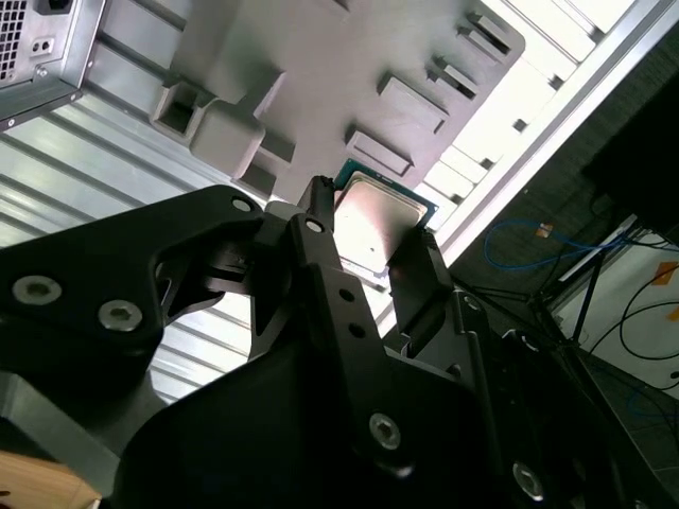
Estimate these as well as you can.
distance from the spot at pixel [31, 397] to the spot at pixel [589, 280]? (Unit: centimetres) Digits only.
147.8
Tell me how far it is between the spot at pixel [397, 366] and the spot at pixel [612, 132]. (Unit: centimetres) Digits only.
141.4
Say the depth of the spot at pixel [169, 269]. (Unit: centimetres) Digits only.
9.2
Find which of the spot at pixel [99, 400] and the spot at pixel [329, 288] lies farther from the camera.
spot at pixel [329, 288]
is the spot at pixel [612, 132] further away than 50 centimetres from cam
Yes
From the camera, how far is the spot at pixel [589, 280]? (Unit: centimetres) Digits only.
128.7
